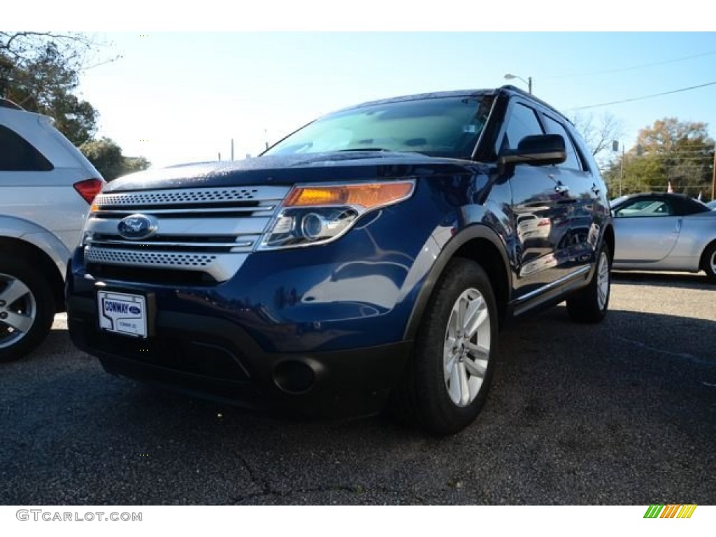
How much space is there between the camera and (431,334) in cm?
217

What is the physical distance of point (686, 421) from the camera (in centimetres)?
267

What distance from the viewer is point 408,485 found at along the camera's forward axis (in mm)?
2055

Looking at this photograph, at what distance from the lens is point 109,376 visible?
3293 mm

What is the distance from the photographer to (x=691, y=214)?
8125 mm

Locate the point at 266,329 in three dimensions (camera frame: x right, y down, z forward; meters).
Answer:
(-0.31, 0.21, 1.90)

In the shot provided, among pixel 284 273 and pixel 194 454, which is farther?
pixel 194 454

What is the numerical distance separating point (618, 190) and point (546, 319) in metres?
69.7

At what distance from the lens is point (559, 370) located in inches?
137

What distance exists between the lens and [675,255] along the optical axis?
798cm

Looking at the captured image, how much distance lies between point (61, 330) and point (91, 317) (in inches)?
100

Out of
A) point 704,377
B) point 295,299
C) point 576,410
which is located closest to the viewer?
point 295,299

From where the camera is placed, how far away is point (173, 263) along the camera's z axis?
2104 mm

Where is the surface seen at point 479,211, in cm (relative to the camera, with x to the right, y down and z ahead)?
(54, -25, 249)

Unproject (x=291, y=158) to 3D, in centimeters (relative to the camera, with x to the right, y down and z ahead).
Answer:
(-28, -47, 237)

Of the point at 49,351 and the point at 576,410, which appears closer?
the point at 576,410

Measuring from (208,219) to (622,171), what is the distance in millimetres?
74493

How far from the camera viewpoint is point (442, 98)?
3340 millimetres

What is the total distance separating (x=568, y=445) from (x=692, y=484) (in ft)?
1.53

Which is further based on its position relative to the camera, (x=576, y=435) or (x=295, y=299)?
(x=576, y=435)

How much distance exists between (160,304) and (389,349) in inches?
33.9

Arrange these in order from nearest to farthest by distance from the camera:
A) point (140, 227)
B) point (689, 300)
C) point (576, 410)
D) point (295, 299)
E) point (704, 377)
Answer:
point (295, 299) → point (140, 227) → point (576, 410) → point (704, 377) → point (689, 300)

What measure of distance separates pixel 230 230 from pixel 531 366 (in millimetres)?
2315
